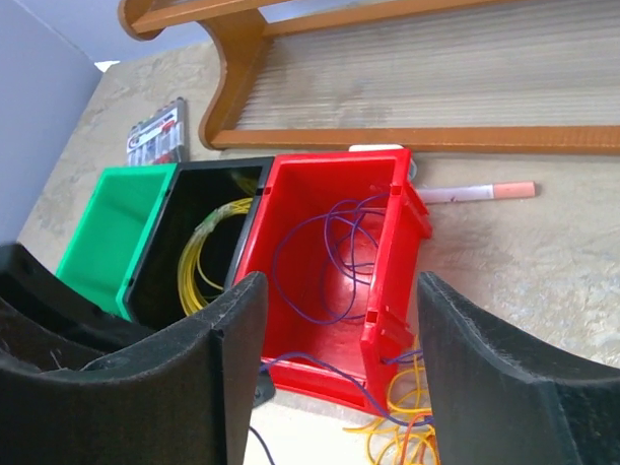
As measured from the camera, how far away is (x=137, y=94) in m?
0.724

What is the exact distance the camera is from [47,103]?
31.59 inches

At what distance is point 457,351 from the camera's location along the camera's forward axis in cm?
9.4

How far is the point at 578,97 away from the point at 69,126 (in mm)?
825

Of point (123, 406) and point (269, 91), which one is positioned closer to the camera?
point (123, 406)

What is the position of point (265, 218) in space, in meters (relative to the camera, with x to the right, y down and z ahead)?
(-0.034, -0.011, 0.352)

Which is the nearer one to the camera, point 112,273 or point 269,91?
point 112,273

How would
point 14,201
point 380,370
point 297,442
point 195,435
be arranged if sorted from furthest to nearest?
point 14,201, point 297,442, point 380,370, point 195,435

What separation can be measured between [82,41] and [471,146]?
75.3 centimetres

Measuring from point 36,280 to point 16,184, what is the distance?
28.58 inches

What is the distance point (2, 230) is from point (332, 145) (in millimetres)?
618

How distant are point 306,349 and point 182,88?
464 mm

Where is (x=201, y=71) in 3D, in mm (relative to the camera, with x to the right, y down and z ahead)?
(-156, -234, 655)

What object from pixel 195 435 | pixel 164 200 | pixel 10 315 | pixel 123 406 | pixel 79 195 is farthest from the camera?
pixel 79 195

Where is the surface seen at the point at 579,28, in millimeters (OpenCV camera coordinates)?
(235, -178, 364)

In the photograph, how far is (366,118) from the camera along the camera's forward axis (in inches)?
17.62

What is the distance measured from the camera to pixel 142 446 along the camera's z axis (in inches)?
2.46

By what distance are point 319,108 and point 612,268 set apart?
0.328 m

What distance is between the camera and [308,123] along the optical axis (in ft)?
1.598

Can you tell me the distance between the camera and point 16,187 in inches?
30.22

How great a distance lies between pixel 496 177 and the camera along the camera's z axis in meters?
0.350

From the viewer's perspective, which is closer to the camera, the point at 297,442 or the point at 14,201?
the point at 297,442

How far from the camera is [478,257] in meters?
0.330
